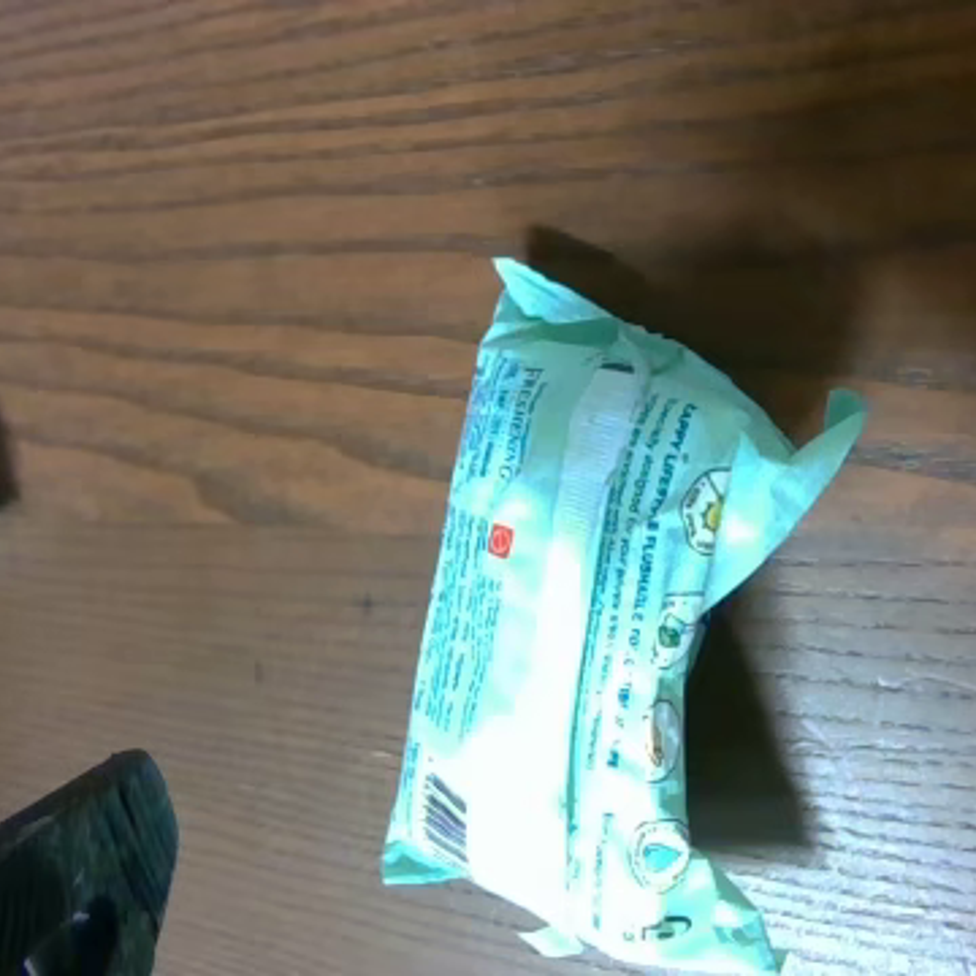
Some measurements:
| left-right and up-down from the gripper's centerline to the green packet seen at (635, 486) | right: 6 mm / up: 17 mm |
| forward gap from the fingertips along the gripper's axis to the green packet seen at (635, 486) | 45 mm |
